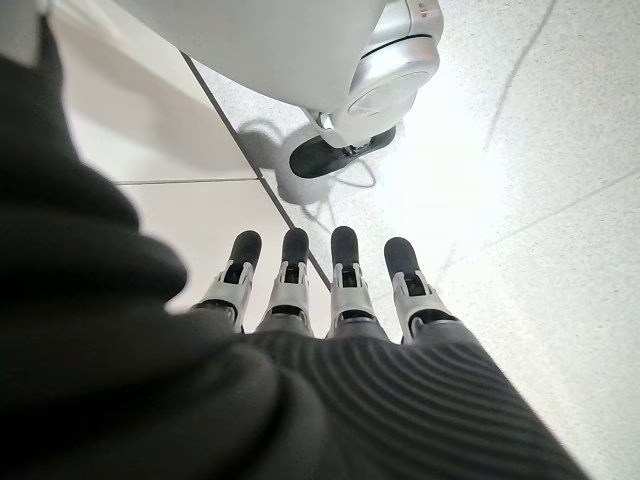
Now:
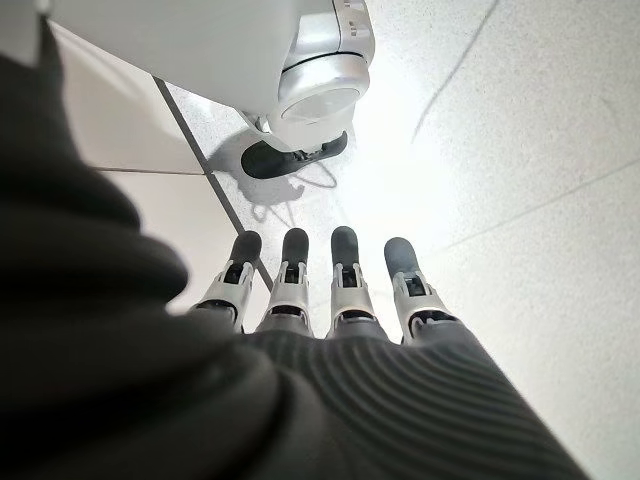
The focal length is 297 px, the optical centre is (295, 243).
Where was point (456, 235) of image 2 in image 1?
[519, 223]
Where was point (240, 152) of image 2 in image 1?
[288, 152]
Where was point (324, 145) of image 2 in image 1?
[373, 138]
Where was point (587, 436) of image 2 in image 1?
out of view
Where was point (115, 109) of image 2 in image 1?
[178, 122]
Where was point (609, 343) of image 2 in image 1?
out of view
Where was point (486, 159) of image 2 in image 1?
[550, 140]
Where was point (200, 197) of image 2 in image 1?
[254, 199]
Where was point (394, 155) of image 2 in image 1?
[446, 143]
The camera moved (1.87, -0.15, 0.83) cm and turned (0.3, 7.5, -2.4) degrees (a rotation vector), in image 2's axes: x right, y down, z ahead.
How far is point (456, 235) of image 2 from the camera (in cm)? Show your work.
Same point in image 1: (519, 223)
Lens distortion: small
With the camera's turn undone = (519, 223) rotated by (-0.3, -7.5, 2.4) degrees = (464, 234)
Shift in x = 464 - 456 = 8 px, too small to triangulate
Depth by eye ~ 49.7 cm
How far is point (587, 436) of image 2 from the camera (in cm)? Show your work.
Same point in image 1: out of view, so can't triangulate
Depth by eye ~ 50.4 cm
